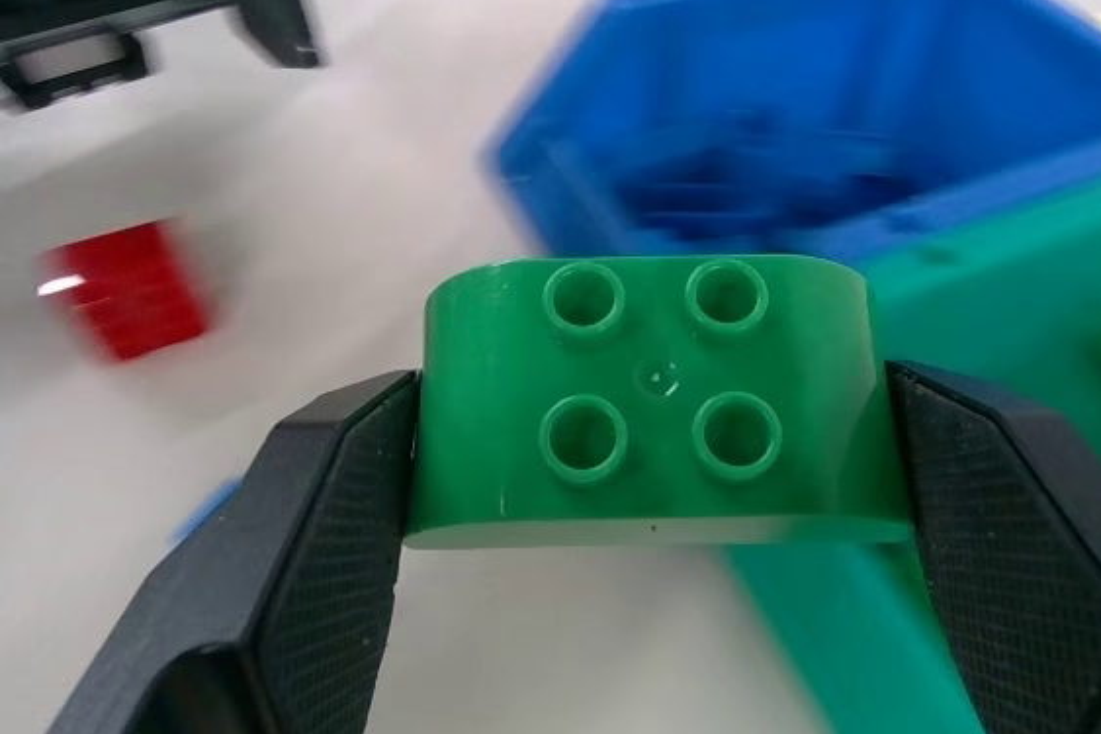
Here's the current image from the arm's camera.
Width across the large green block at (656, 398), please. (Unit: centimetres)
3.3
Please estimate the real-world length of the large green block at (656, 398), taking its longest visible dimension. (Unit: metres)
0.057
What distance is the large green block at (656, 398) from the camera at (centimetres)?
8.9
